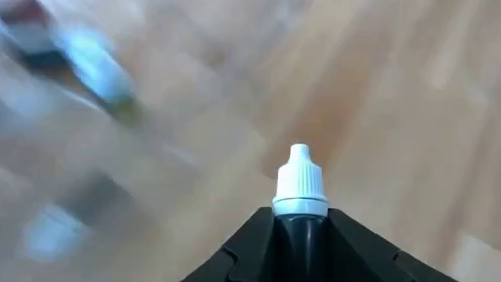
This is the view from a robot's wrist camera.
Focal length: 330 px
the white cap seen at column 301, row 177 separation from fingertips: 2 cm
